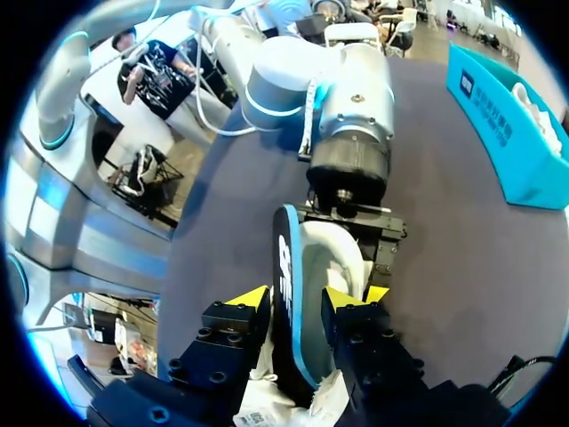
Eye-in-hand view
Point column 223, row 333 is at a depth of 2.8 in.
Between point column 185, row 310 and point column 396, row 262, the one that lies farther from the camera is point column 185, row 310.
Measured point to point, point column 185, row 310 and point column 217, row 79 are 124.1 in apart.
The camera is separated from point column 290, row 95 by 8.3 in.
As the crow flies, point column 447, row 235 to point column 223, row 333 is 10.3 in.
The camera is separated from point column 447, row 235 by 7.4 in.
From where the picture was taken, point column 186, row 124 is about 45.1 in away.
